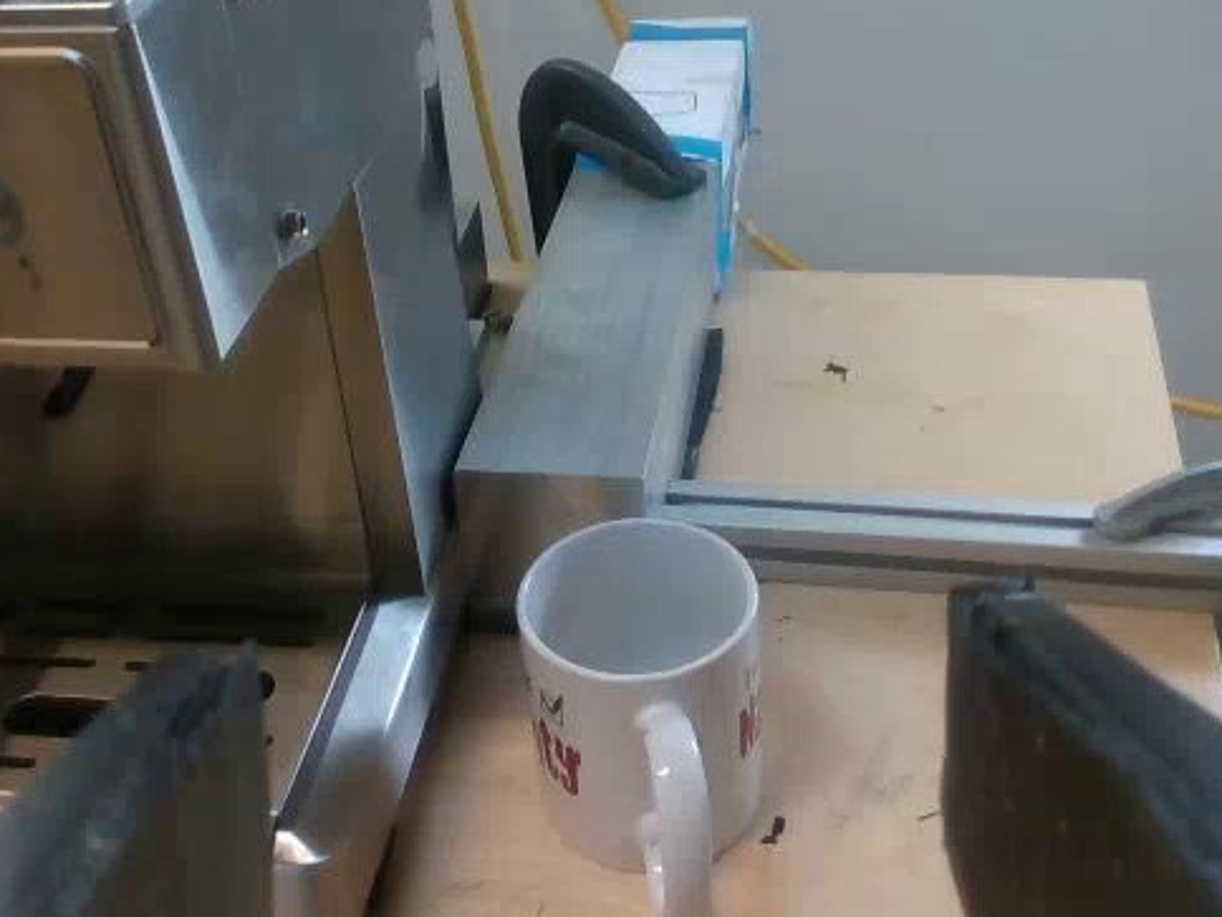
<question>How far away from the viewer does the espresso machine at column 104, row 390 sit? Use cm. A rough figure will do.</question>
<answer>Around 56 cm.</answer>
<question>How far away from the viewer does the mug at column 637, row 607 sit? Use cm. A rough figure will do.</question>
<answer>Around 56 cm.</answer>
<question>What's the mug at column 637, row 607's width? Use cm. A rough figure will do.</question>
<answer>About 8 cm.</answer>
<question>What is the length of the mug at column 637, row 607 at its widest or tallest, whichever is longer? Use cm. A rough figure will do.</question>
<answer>I'd say 12 cm.</answer>
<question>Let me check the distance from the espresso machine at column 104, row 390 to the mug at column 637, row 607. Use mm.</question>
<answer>approx 209 mm</answer>
